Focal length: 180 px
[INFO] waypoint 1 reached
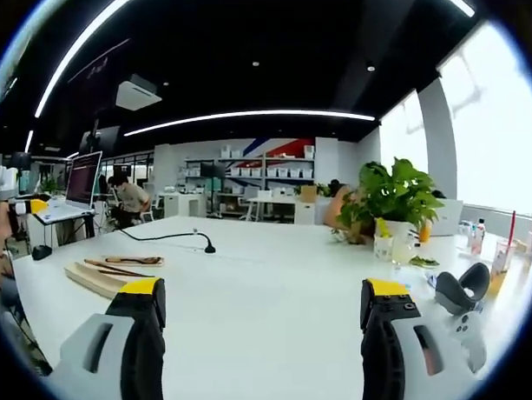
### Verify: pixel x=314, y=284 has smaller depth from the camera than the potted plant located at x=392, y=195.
yes

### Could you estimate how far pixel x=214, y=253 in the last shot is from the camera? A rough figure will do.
about 57 cm

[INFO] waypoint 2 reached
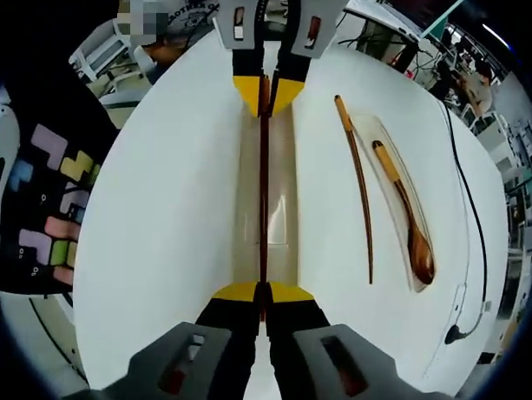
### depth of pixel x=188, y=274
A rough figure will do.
about 14 cm

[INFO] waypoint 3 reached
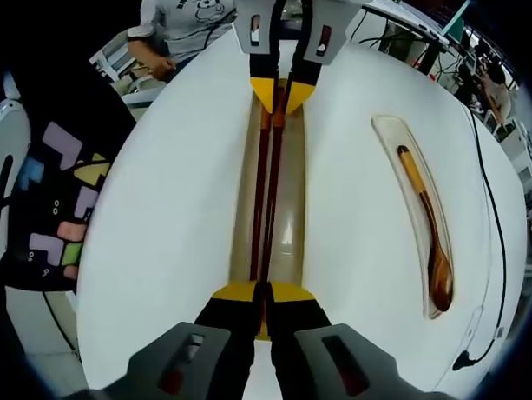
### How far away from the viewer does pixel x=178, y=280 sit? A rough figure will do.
about 14 cm

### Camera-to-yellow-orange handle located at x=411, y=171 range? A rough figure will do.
about 14 cm

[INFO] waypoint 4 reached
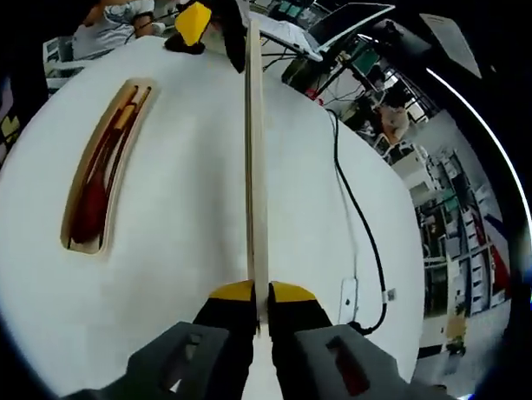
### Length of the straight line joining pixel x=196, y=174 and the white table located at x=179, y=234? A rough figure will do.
about 7 cm

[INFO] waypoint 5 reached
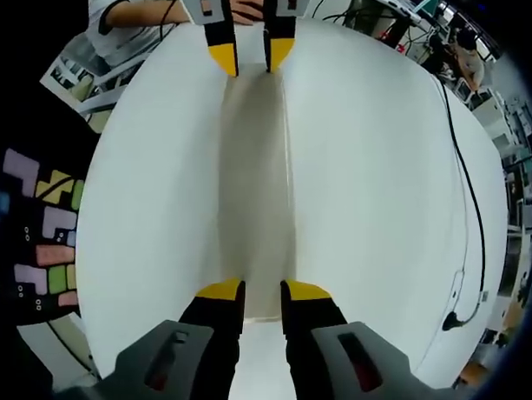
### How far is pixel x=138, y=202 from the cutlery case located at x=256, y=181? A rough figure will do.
about 13 cm

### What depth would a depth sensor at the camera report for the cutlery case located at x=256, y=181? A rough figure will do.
about 13 cm

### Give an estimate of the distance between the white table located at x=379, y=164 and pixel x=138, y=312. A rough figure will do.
about 31 cm

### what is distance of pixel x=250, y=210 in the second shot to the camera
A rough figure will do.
about 16 cm

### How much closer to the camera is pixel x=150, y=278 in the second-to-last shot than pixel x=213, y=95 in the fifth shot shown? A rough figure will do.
5 cm

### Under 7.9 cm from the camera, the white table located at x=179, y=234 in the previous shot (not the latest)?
no

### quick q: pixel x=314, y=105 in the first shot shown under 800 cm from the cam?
yes

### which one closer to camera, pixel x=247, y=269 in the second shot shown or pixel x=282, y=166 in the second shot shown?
pixel x=247, y=269 in the second shot shown

